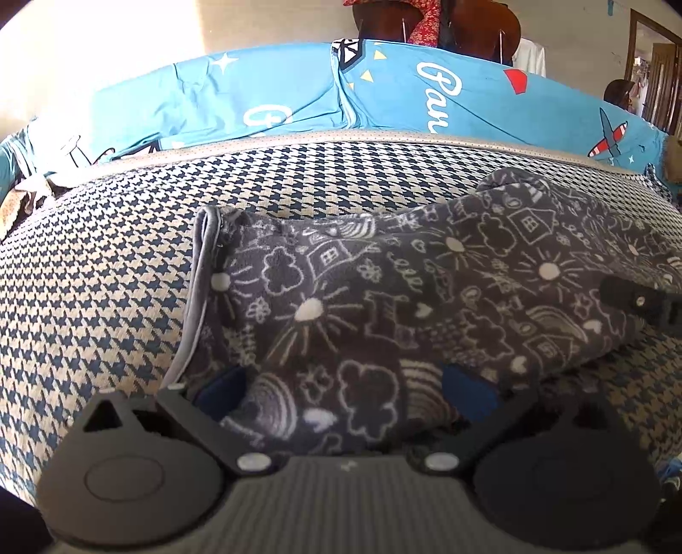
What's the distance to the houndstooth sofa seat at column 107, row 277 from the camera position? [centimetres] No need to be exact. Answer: 24 cm.
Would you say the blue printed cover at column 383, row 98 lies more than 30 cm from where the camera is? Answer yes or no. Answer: Yes.
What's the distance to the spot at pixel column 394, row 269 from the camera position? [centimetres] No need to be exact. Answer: 20 cm.
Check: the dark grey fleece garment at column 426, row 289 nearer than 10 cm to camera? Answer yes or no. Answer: No.
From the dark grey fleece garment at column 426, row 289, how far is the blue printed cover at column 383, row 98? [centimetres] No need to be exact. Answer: 40 cm.
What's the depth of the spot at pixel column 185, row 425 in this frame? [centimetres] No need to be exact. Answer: 7 cm.
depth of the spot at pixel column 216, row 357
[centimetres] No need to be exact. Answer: 15 cm.
